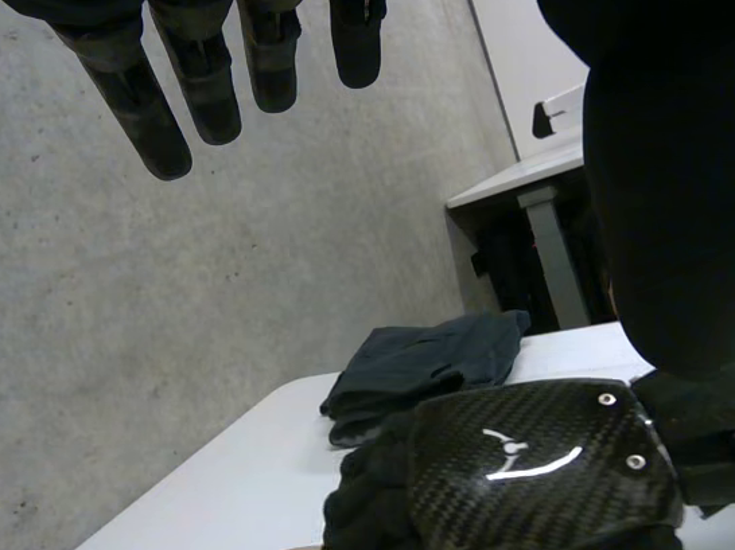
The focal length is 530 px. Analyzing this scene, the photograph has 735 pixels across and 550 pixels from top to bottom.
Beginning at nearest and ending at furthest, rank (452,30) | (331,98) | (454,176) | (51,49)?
(51,49) → (331,98) → (454,176) → (452,30)

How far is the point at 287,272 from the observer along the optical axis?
3.341 ft

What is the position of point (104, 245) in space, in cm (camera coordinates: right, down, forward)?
(-35.5, -4.0, 71.8)

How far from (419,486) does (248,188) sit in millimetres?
855

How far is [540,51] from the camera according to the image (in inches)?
89.32

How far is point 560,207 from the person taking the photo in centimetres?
164.9

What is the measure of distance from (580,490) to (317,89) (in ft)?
3.955

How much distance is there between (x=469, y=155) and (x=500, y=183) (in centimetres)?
43.9

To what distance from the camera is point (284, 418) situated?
2.454 feet

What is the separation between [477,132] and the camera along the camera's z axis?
2.216 meters

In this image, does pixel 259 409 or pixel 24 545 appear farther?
pixel 259 409

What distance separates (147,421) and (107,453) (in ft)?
0.219

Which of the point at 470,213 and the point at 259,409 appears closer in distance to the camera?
the point at 259,409

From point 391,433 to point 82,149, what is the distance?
67.6 centimetres

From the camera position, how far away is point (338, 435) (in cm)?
57.8

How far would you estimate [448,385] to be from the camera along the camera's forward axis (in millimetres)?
511

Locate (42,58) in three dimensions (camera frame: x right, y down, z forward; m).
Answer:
(-0.427, -0.285, 0.710)

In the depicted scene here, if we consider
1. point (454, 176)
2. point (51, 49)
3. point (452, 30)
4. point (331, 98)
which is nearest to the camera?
point (51, 49)

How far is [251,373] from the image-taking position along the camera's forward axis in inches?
34.79

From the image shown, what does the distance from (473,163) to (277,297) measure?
4.366 feet

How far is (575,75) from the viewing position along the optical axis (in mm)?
2226

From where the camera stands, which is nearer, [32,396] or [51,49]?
[32,396]

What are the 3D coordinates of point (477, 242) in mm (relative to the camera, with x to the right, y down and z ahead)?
(399, -116, 1922)
